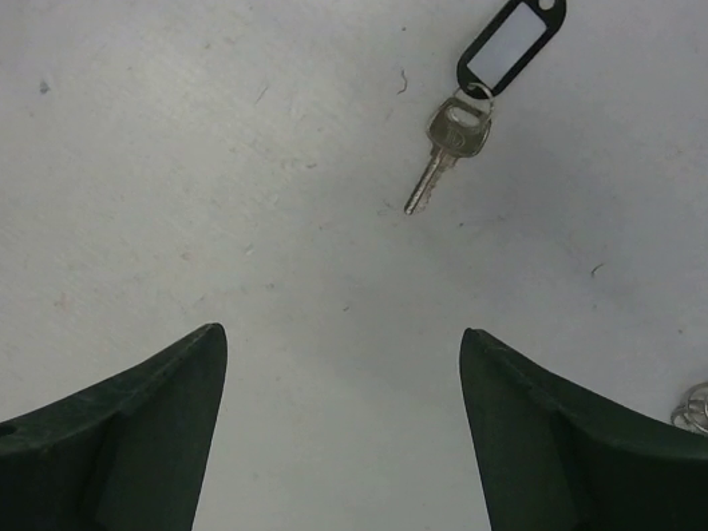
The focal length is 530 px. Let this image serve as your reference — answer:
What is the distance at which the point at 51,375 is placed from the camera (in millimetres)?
297

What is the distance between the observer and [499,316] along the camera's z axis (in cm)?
25.5

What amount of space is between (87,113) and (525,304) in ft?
0.714

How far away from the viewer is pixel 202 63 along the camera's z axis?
0.217 meters

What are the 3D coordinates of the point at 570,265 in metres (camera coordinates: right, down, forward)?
(0.099, 0.000, 0.241)

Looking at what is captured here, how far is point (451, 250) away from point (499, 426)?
14.1 centimetres

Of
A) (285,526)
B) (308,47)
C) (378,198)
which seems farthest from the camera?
(285,526)

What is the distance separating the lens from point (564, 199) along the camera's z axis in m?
0.228

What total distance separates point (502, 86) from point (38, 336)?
268 mm

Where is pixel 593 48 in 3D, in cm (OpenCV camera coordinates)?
(9.2, -8.3, 20.2)

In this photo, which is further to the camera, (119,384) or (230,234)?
(230,234)

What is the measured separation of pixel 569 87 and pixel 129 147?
189mm

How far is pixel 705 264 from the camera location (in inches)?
9.25

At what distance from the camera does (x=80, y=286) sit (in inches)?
10.62

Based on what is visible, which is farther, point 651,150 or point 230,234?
point 230,234

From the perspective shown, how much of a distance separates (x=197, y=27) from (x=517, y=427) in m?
0.193

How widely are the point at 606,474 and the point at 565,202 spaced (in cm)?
18.3

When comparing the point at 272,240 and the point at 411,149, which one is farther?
the point at 272,240

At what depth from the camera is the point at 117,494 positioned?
7.8 cm

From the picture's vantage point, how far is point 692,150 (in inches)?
8.45

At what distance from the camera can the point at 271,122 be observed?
0.739ft

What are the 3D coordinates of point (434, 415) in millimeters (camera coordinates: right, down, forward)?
(44, 81, 285)

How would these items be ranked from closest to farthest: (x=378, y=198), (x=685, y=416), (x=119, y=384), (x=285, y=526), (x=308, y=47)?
(x=119, y=384), (x=308, y=47), (x=378, y=198), (x=685, y=416), (x=285, y=526)
